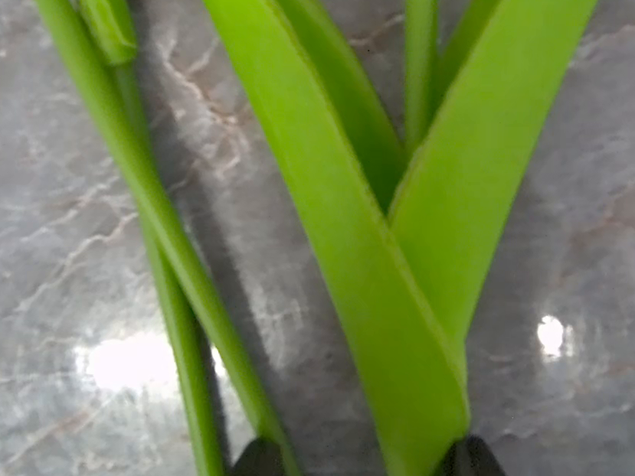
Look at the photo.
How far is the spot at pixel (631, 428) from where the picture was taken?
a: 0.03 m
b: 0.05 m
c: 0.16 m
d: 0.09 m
d
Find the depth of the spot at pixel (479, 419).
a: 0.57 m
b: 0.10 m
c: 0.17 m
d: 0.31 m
b
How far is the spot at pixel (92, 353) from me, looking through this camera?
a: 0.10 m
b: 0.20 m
a
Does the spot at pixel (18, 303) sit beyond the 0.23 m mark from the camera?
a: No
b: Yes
a
